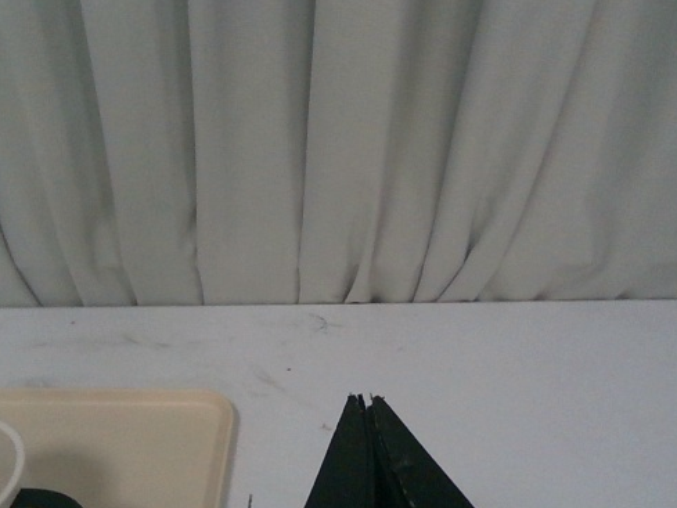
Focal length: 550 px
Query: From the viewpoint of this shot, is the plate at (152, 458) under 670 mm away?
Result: yes
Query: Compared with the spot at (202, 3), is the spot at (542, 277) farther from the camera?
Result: yes
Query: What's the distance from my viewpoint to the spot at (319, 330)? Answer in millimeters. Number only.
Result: 563
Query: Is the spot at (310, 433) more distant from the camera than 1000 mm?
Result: no
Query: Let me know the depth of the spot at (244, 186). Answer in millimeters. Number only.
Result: 491
